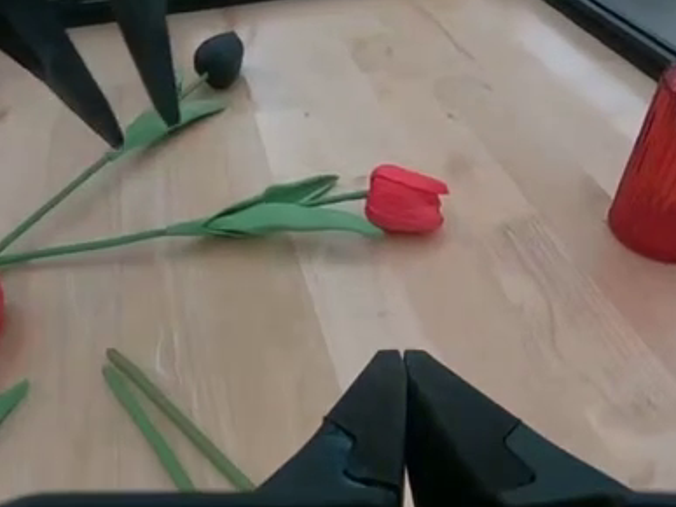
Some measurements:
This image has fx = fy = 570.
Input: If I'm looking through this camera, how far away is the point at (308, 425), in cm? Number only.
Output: 23.3
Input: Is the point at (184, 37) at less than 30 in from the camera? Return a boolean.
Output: True
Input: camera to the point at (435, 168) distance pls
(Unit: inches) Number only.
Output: 14.1
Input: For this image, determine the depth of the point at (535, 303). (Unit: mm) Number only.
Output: 275
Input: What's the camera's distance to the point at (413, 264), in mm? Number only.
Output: 298
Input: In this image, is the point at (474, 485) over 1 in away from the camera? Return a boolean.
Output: True
